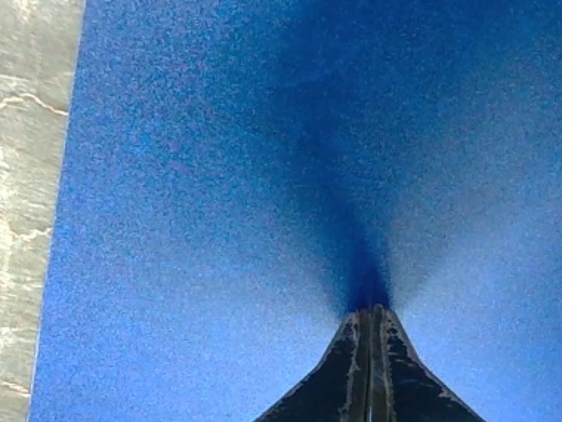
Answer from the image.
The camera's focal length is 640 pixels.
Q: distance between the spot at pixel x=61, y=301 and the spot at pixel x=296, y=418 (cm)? 7.8 cm
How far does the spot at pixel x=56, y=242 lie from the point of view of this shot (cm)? 13.7 cm
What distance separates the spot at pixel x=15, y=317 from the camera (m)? 0.149 m
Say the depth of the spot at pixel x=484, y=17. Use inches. 4.3 in
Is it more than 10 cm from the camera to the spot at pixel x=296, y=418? No
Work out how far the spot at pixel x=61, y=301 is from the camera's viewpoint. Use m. 0.145 m
